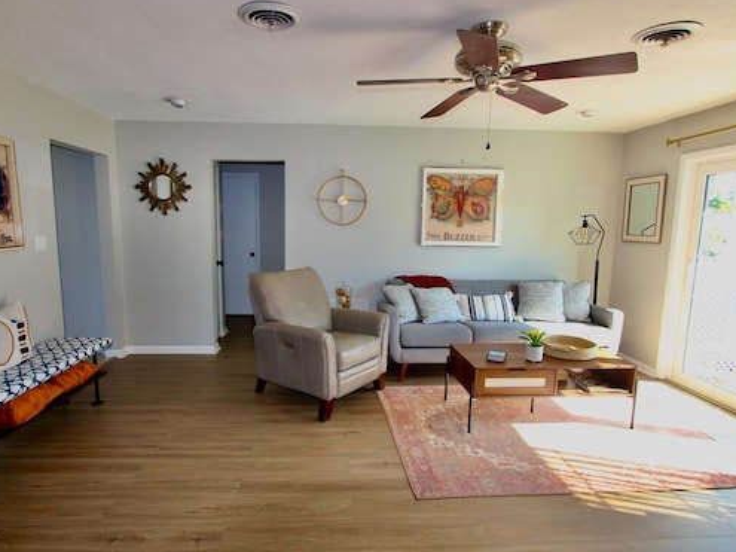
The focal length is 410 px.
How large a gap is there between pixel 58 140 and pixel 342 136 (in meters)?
2.40

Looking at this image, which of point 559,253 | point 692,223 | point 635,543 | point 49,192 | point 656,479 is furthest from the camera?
point 559,253

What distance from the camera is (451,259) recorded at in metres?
4.41

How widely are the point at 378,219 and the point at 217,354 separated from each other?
2156 mm

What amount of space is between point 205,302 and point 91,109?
198cm

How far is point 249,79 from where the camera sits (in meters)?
2.74

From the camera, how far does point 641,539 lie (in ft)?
6.12

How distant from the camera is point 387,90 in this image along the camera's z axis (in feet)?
9.85

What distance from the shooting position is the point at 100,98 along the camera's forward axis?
3.16 m

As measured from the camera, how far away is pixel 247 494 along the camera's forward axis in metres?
2.05

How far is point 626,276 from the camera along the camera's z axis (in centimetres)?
436

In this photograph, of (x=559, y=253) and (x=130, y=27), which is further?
(x=559, y=253)

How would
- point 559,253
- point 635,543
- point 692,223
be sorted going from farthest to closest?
point 559,253
point 692,223
point 635,543

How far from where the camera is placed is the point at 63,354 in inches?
101

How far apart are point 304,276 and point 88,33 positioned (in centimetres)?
213

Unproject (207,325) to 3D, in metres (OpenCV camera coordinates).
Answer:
(-1.66, 0.50, 4.18)

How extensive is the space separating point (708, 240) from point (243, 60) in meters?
3.85

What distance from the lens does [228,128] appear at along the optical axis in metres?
3.98

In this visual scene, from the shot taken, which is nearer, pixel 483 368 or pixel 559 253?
pixel 483 368

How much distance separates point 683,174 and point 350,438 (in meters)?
3.54

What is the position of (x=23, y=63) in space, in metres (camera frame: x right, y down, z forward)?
(-2.09, -1.29, 2.40)

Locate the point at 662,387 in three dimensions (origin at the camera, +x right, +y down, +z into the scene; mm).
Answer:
(2502, 951, 3661)

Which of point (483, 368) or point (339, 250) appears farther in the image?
point (339, 250)
